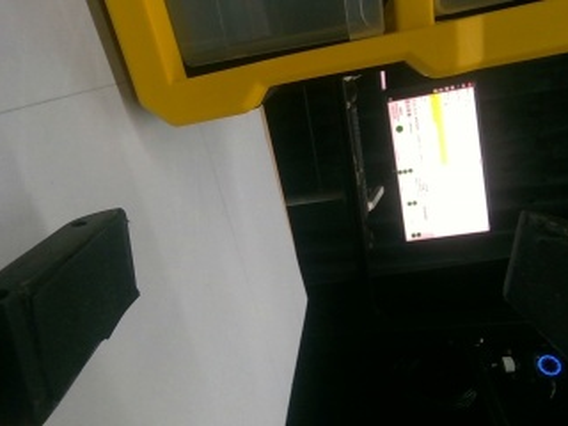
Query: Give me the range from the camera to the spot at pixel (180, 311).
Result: Approx. 17.9 cm
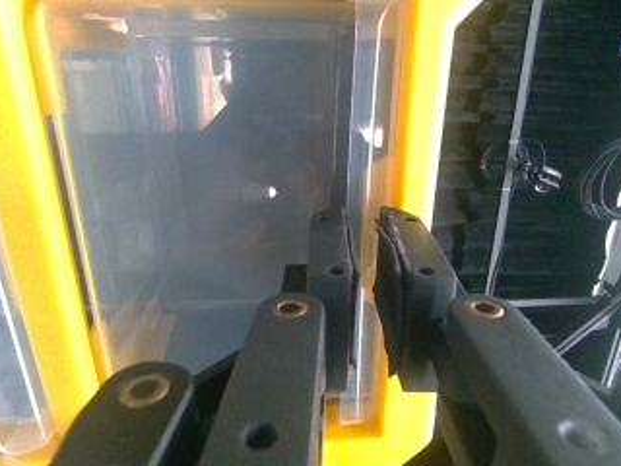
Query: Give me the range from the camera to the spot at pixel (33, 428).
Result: Approx. 12.3 cm
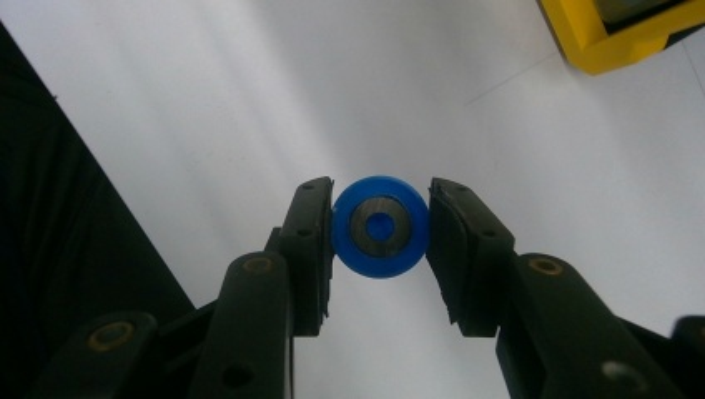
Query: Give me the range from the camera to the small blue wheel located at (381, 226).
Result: Approx. 8.9 cm
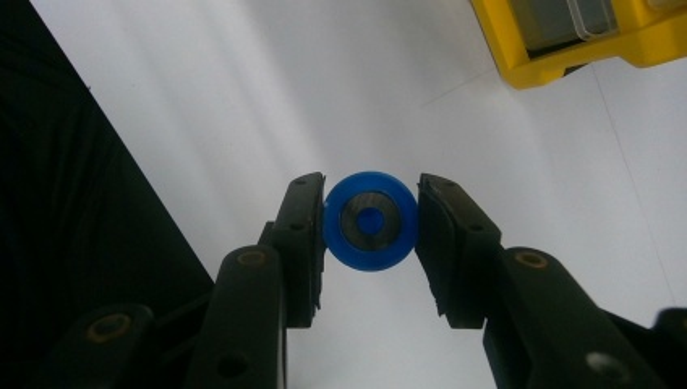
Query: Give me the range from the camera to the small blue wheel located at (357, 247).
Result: Approx. 8.9 cm
